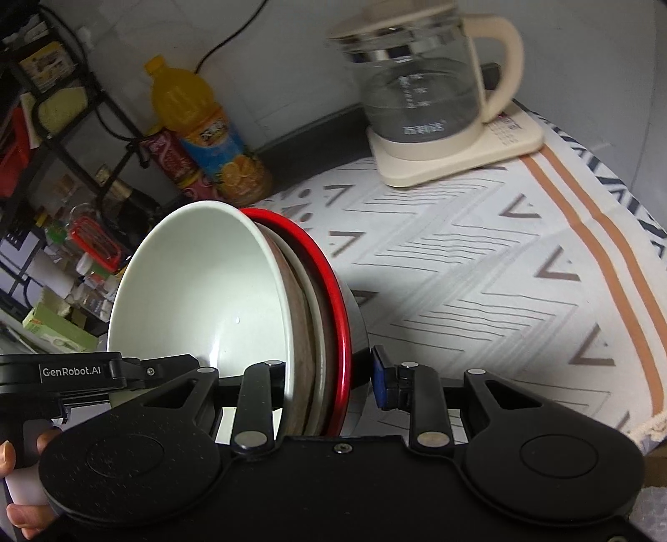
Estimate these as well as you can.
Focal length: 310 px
<question>How far away does the spot at pixel [483, 73] sit from the point where this was shot?</question>
<answer>approx. 40.4 cm</answer>
<question>From this vantage point, how far off is the spot at pixel [150, 173]?</question>
<answer>approx. 44.6 cm</answer>
<question>The spot at pixel [105, 191] is less than 50 cm from camera, true?</question>
<answer>yes</answer>
<question>The spot at pixel [397, 375] and the spot at pixel [476, 397]: which one is nearer to the camera?</question>
<answer>the spot at pixel [476, 397]</answer>
<question>Depth to the spot at pixel [159, 320], please.</question>
<answer>approx. 16.5 cm</answer>
<question>Camera distance of the spot at pixel [269, 196]?</question>
<answer>approx. 46.8 cm</answer>
<question>Estimate the real-world distance between the spot at pixel [397, 375] and the spot at pixel [105, 191].</question>
<answer>approx. 42.7 cm</answer>
